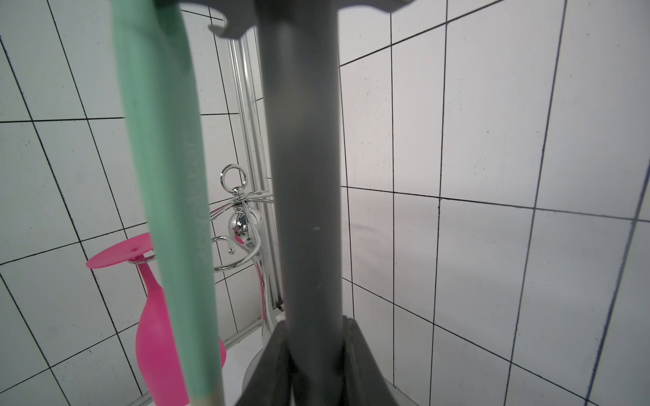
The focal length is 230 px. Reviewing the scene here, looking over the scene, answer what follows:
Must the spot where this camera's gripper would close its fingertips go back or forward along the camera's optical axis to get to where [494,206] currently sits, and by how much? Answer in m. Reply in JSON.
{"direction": "forward", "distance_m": 0.124}

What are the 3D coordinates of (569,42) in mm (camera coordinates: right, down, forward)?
(180, -106, 161)

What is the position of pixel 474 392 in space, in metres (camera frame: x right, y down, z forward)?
(0.195, 0.217, 0.278)

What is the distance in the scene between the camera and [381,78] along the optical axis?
0.270m

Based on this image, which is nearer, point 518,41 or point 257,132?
point 518,41

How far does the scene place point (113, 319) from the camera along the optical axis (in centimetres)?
40.0

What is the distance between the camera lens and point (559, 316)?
20.3 centimetres

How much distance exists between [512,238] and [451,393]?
0.224 metres

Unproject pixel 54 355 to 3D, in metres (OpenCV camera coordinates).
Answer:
(-0.410, 0.224, 0.356)

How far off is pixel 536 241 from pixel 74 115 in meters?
0.592

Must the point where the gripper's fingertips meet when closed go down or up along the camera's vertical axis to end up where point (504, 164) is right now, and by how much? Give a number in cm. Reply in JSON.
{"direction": "up", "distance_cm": 8.3}

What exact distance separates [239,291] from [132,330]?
0.205m

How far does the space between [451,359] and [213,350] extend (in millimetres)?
329

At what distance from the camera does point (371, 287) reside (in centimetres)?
36.5

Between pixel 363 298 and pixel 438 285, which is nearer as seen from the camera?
pixel 438 285

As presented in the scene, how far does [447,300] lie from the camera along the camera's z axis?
277 millimetres

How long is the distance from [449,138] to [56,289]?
57.8 centimetres

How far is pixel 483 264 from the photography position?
0.238 metres

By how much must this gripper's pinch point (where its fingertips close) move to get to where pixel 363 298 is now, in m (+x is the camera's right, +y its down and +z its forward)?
(0.080, 0.100, 0.289)

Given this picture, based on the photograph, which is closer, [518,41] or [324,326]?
[324,326]

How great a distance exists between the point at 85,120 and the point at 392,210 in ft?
1.551

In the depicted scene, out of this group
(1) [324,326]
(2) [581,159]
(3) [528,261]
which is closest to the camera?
(1) [324,326]

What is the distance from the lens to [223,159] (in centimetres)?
49.0

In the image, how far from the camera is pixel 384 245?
0.328m

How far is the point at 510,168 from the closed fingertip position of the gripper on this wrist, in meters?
0.219

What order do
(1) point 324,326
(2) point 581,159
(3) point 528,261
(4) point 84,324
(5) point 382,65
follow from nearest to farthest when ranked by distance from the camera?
(1) point 324,326, (2) point 581,159, (3) point 528,261, (5) point 382,65, (4) point 84,324

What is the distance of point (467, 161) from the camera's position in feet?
0.739
